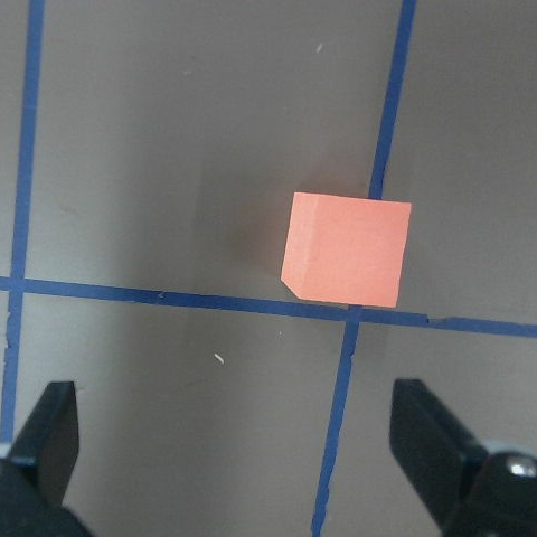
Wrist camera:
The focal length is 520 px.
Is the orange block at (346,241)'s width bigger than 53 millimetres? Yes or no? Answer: yes
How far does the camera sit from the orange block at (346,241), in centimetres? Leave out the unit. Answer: 30.6
